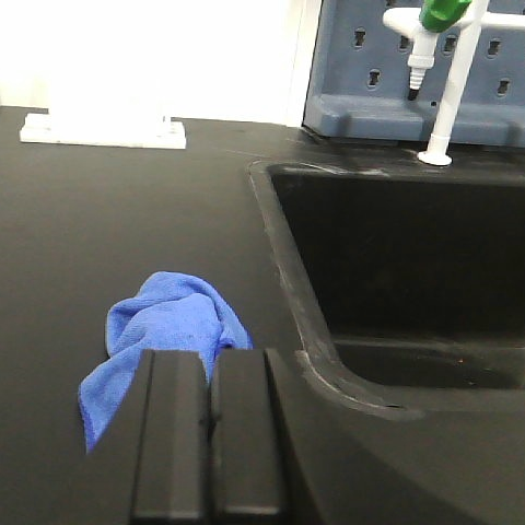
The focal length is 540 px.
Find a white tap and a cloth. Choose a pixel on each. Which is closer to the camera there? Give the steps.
White tap: at (452, 89), depth ~ 70.4 cm
Cloth: at (166, 334), depth ~ 28.6 cm
Compare the depths: 28.6 < 70.4
Answer: cloth
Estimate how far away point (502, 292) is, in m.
0.800
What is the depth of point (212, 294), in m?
0.341
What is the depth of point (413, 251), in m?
0.760
